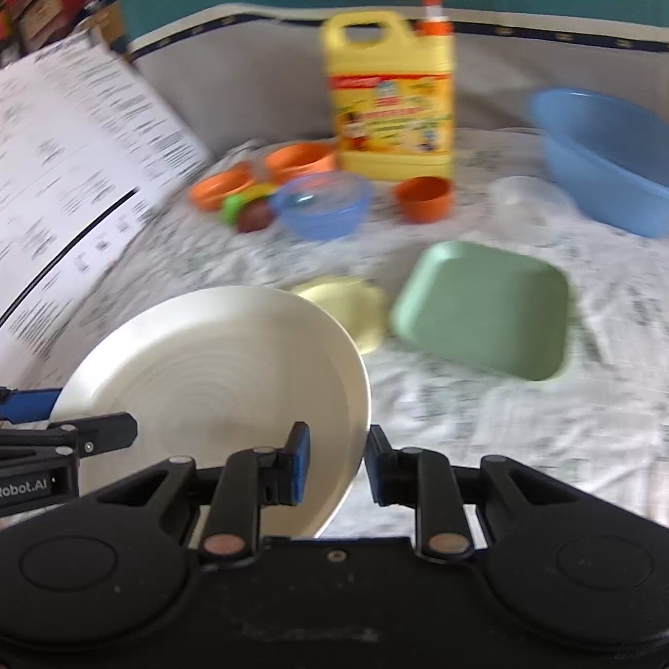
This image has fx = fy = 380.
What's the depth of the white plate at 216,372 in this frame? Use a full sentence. The white plate at 216,372 sits 19.0 cm from the camera.
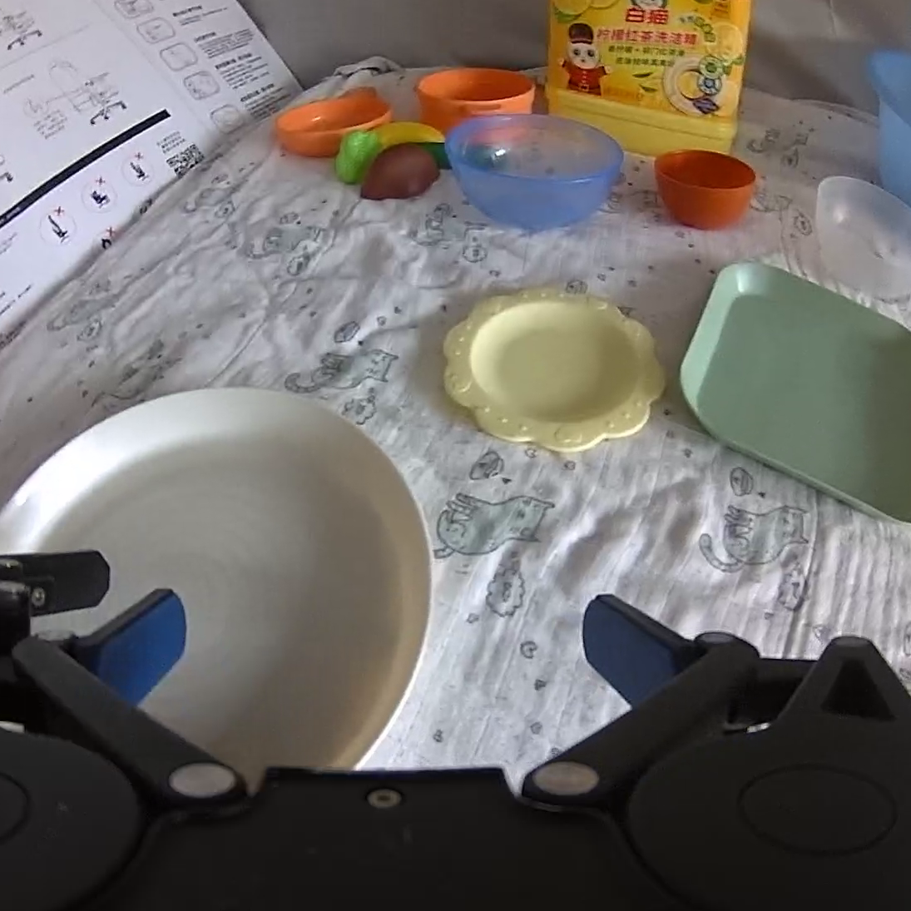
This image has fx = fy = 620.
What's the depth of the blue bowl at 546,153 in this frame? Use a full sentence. The blue bowl at 546,153 sits 36.6 cm from the camera.
